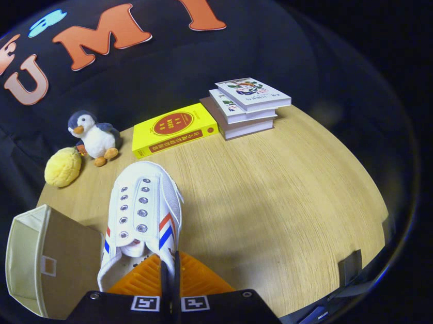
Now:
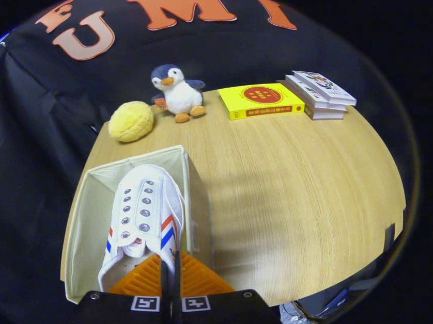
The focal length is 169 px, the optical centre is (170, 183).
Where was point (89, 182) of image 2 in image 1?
[16, 226]
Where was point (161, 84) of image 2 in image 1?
[75, 133]
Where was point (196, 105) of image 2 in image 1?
[108, 148]
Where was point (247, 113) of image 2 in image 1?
[152, 149]
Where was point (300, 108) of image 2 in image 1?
[212, 129]
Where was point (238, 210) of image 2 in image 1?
hidden
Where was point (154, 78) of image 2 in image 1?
[69, 128]
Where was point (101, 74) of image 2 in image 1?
[46, 120]
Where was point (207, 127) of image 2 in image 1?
[117, 168]
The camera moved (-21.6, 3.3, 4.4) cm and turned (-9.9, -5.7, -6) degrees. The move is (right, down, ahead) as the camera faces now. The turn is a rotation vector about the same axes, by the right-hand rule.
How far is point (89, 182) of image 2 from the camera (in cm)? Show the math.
In image 1: (16, 226)
Lens distortion: too large to triangulate
Estimated depth ≈ 28.0 cm
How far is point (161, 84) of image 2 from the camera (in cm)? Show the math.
In image 1: (75, 133)
Lens distortion: too large to triangulate
Estimated depth ≈ 41.6 cm
